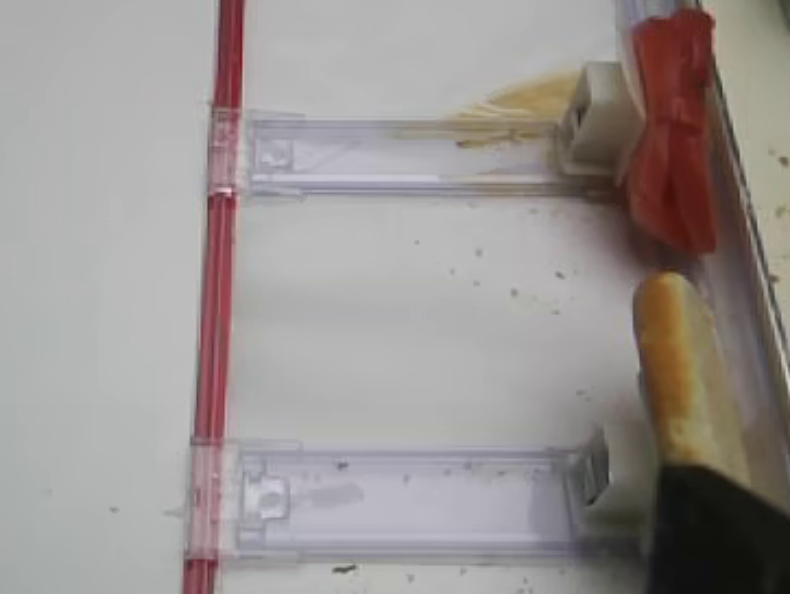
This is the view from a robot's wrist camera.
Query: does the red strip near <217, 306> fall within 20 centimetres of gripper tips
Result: no
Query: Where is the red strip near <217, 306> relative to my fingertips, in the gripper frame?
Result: left: 2.8 centimetres, then down: 7.0 centimetres, then forward: 24.7 centimetres
